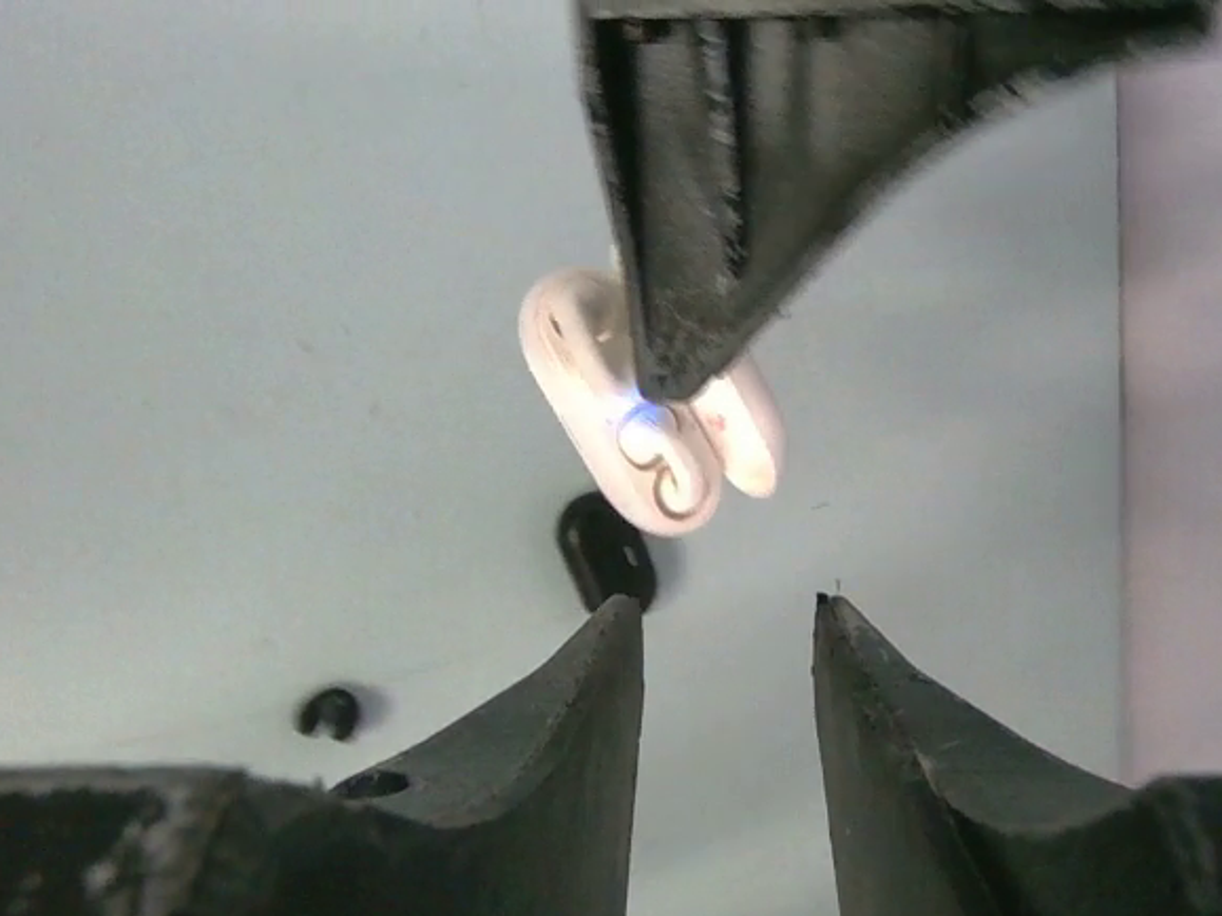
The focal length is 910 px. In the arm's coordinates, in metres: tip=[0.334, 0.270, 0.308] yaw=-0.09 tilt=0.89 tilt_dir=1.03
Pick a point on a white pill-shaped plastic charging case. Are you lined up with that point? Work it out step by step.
White pill-shaped plastic charging case: at (665, 452)
Spot straight below the gripper: (420, 485)
Error right in the image ~ 0.014 m
Error up in the image ~ 0.023 m
Image right, in the arm's axes = (cos(yaw), sin(yaw)) = (cos(-0.09), sin(-0.09)) = (0.996, -0.090)
Image up, in the arm's axes = (-sin(yaw), cos(yaw)) = (0.090, 0.996)
Move = error right * image right + error up * image up = 0.014 * (0.996, -0.090) + 0.023 * (0.090, 0.996) = (0.016, 0.022) m
Target = tip + move = (0.334, 0.270) + (0.016, 0.022) = (0.350, 0.292) m
Distance to move = sqrt(0.016**2 + 0.022**2) = 0.027 m
Lined up (within 0.02 m)? 0.027 >= 0.02, so no
